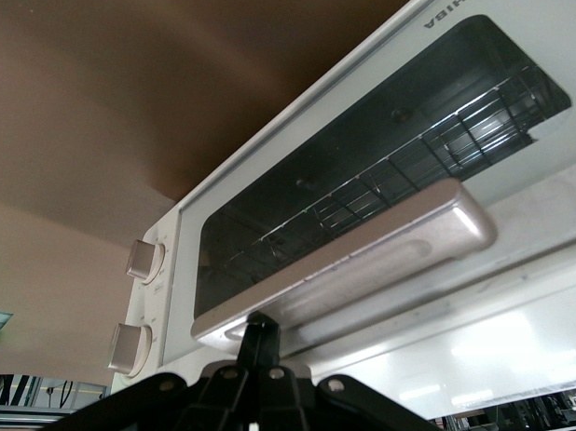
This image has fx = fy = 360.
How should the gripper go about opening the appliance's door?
Grip the handle and pull it gently.
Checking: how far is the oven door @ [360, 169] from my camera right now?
19.6cm
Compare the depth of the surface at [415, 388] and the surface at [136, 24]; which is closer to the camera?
the surface at [415, 388]
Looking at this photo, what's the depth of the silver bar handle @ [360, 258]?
12.1cm
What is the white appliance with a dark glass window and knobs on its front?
It is a toaster oven.
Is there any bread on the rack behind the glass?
No, it's empty.
